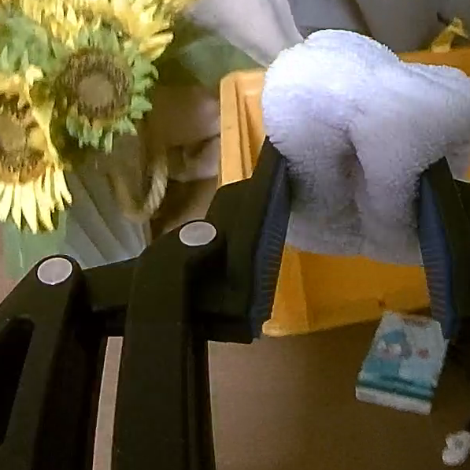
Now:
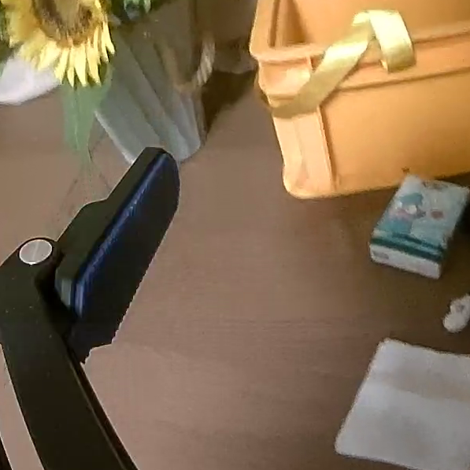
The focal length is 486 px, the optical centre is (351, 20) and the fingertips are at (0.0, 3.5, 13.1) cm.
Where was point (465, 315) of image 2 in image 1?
[464, 449]
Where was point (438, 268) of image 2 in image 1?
[430, 405]
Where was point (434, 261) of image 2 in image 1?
[426, 400]
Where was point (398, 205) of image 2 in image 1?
[382, 344]
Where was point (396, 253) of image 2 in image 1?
[385, 395]
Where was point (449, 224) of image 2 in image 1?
[437, 363]
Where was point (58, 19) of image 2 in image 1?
out of view
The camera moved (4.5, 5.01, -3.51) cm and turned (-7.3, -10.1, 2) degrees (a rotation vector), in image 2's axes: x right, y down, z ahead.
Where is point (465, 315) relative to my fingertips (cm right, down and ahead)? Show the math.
Same point in image 1: (464, 449)
Lens distortion: too large to triangulate
Estimated depth ≈ 25.5 cm
Right of the camera ≈ 7.1 cm
Down from the camera ≈ 18.3 cm
From the fingertips = (right, down, depth) − fingertips = (7.1, 18.3, 25.5) − (0.0, 3.5, 13.1) = (7.1, 14.8, 12.4) cm
Between the fingers? no
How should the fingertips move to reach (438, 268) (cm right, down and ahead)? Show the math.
Same point in image 1: (430, 405)
Lens distortion: too large to triangulate
Estimated depth ≈ 28.8 cm
Right of the camera ≈ 5.8 cm
Down from the camera ≈ 16.4 cm
From the fingertips = (right, down, depth) − fingertips = (5.8, 16.4, 28.8) − (0.0, 3.5, 13.1) = (5.8, 12.9, 15.7) cm
Between the fingers? no
